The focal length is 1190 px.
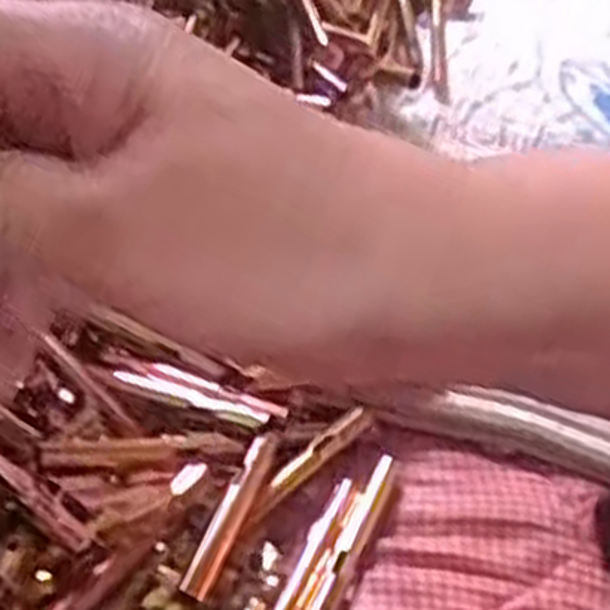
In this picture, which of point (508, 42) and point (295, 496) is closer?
point (295, 496)

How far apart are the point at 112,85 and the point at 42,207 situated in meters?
0.026

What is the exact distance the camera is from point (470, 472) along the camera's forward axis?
34.0 cm

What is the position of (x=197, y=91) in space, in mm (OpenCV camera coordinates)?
(-19, -38, 211)

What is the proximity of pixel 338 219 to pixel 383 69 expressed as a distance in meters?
0.269

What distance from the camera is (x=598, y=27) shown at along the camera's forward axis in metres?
0.535

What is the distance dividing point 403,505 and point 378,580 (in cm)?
2.8

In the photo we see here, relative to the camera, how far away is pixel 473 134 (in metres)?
0.465

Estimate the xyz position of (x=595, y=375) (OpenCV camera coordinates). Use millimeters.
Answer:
(58, 14, 242)

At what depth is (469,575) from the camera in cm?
31.5

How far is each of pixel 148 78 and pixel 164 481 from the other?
13.5 cm

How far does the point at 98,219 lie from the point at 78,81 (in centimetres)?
2.9

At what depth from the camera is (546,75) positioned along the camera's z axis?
0.493 metres

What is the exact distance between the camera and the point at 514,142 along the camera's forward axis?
467mm

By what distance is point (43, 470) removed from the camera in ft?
0.985

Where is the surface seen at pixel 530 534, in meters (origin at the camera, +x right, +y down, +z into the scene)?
(0.061, 0.063, 0.326)

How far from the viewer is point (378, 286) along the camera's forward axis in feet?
0.683

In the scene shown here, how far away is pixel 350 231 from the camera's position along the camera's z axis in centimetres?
20.7

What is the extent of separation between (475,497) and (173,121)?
16.9 cm
